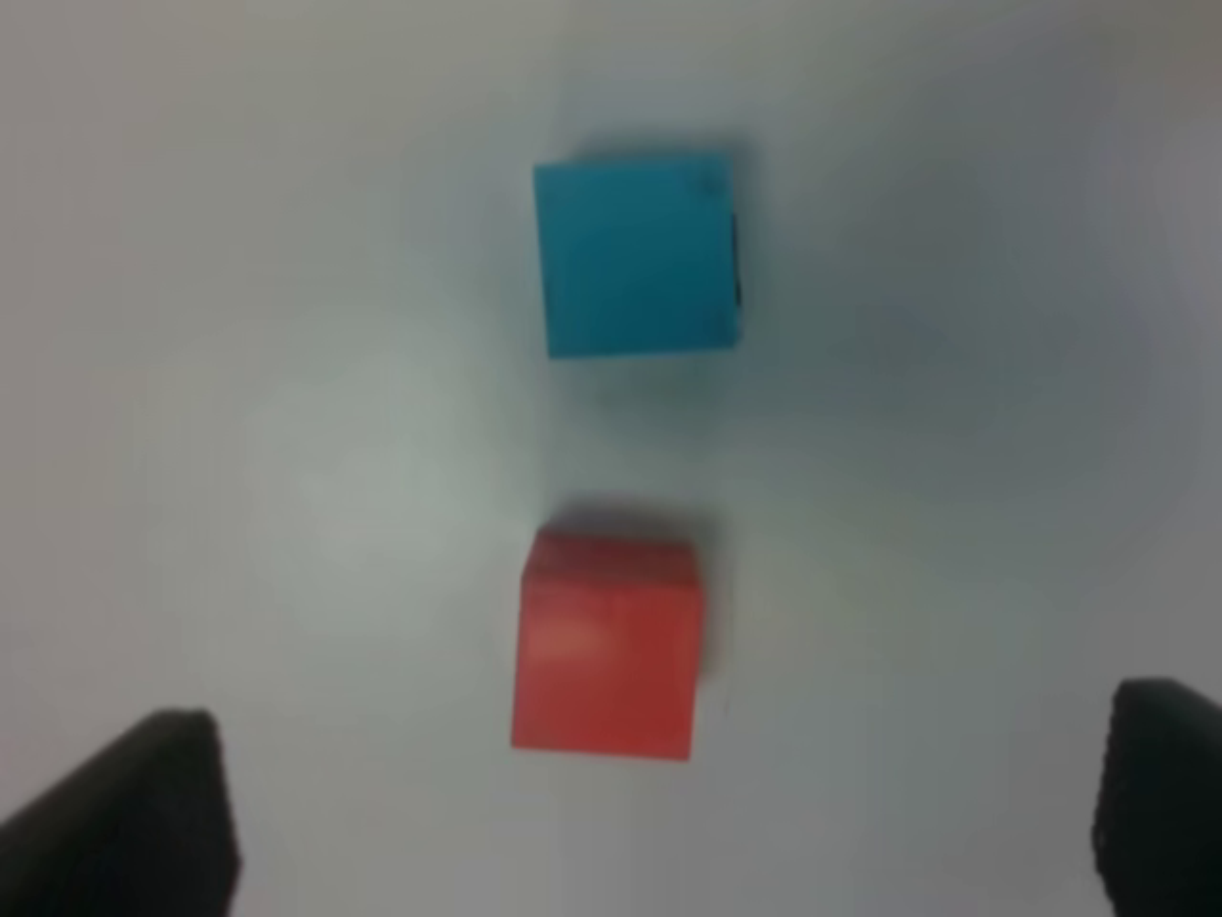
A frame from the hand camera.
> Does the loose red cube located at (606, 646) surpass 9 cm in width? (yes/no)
no
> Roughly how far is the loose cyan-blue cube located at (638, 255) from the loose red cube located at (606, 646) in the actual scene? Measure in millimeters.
84 mm
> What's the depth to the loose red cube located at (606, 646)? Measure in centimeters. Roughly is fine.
25 cm
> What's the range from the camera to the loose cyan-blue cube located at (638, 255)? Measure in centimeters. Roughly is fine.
24 cm
